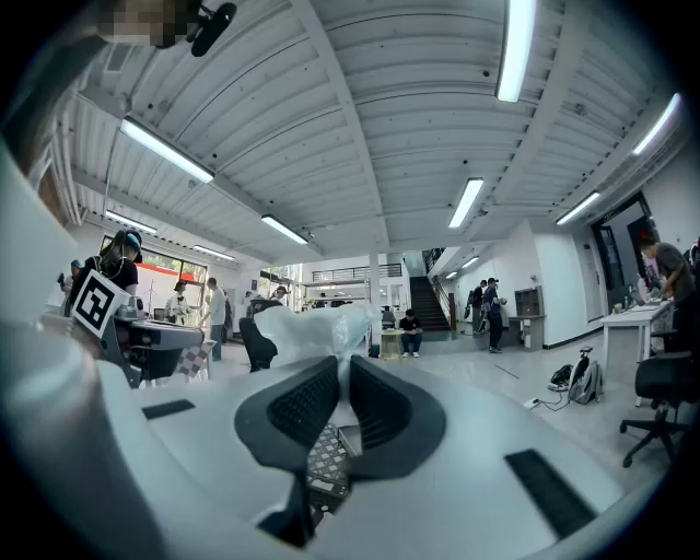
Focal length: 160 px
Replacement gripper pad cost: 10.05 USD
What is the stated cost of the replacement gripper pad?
The stated cost of the replacement gripper pad is 10.05 USD.
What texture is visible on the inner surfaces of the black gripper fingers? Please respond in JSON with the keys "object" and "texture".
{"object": "gripper fingers", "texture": "ridged"}
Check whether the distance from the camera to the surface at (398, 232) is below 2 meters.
no
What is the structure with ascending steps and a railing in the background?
A staircase
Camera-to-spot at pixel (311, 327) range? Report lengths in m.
0.12 meters
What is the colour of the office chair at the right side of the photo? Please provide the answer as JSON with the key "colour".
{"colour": "black"}
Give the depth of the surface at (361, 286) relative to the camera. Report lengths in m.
4.06 meters
